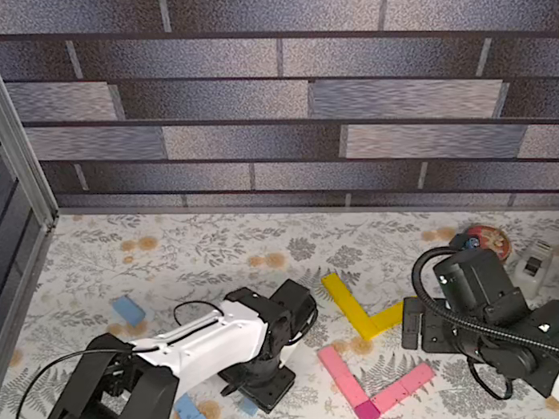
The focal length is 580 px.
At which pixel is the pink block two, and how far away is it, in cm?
(391, 396), 95.9 cm
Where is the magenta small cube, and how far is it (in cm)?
(367, 411), 94.3 cm
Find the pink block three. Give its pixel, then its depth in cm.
(350, 384), 97.2 cm
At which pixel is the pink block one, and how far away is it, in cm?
(414, 380), 98.3 cm
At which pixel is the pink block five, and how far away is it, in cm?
(335, 364), 100.2 cm
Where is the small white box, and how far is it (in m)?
(530, 267), 1.087 m
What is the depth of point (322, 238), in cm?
119.0
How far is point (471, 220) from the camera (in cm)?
122.8
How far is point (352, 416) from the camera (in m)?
0.94
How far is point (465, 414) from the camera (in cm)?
94.6
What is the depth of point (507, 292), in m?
0.59
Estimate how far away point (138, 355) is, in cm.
53.9
